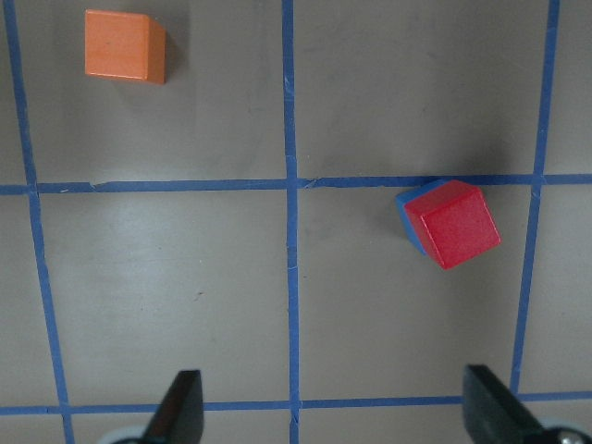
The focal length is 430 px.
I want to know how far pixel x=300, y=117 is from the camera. roughly 39.6 cm
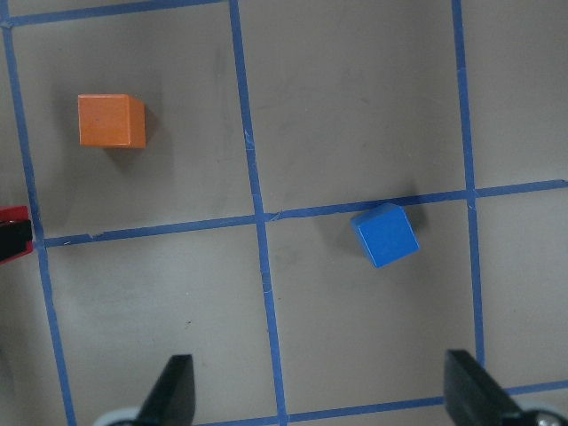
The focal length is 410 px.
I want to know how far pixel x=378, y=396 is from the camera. roughly 48.3 cm
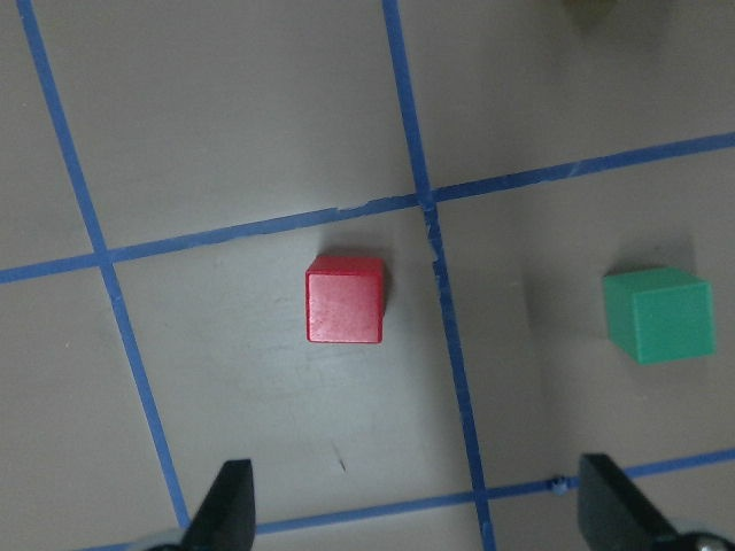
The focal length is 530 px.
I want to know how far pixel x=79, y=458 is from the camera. roughly 42.4 cm
